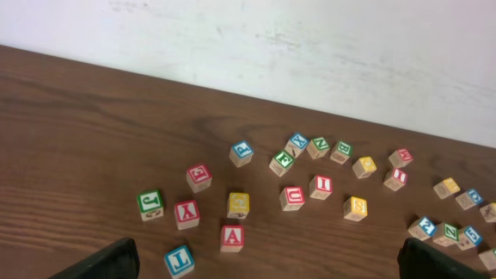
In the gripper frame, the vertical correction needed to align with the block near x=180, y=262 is 21cm down.
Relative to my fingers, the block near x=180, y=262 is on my left.
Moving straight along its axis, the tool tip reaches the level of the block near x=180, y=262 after 19cm.
